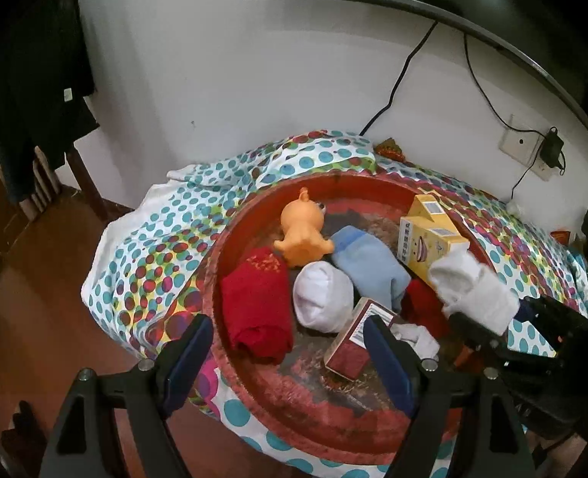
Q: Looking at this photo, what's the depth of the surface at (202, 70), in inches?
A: 16.9 in
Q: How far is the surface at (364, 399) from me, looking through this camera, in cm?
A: 15.8 cm
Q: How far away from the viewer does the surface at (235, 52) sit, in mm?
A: 382 mm
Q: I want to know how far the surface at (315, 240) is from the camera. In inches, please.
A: 8.5 in
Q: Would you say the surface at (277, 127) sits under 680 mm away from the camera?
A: yes
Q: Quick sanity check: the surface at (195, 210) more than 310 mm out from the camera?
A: yes
